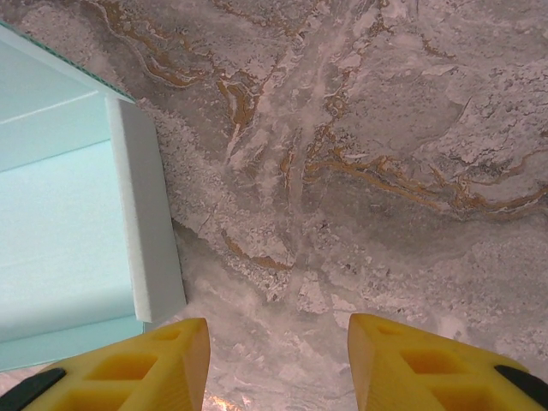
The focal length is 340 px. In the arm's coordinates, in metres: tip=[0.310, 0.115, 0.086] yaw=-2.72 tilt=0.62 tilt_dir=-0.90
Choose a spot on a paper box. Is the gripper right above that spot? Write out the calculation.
Paper box: at (59, 232)
Going straight down, the gripper lands at: (304, 301)
Error right in the image ~ -0.137 m
Error up in the image ~ 0.037 m
Image right, in the arm's axes = (cos(yaw), sin(yaw)) = (cos(-2.72), sin(-2.72)) = (-0.912, -0.409)
Image up, in the arm's axes = (-sin(yaw), cos(yaw)) = (0.409, -0.912)
Move = error right * image right + error up * image up = -0.137 * (-0.912, -0.409) + 0.037 * (0.409, -0.912) = (0.140, 0.022) m
Target = tip + move = (0.310, 0.115) + (0.140, 0.022) = (0.450, 0.137) m
Length of the move = sqrt(0.140**2 + 0.022**2) = 0.142 m
Lined up (within 0.02 m)? 0.142 >= 0.02, so no
